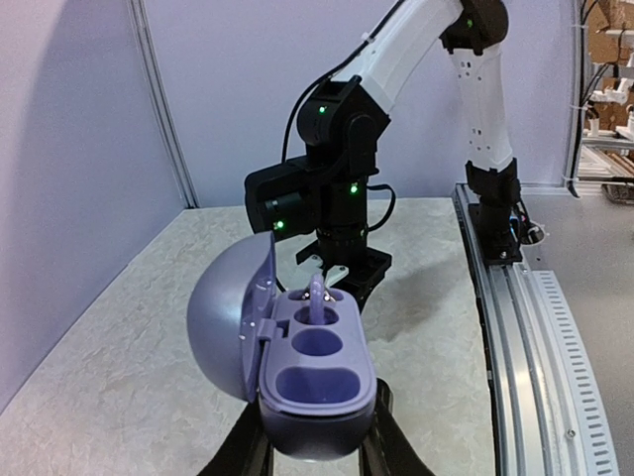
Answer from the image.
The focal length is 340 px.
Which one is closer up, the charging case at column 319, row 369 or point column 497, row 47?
The charging case at column 319, row 369, it seems.
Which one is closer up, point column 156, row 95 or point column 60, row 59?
Point column 60, row 59, it seems.
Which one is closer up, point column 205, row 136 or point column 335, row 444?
Point column 335, row 444, it seems.
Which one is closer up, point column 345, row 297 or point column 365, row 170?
Point column 345, row 297, it seems.
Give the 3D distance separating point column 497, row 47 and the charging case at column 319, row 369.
Around 456 mm.
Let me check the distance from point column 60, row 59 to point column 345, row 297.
Close to 759 mm.
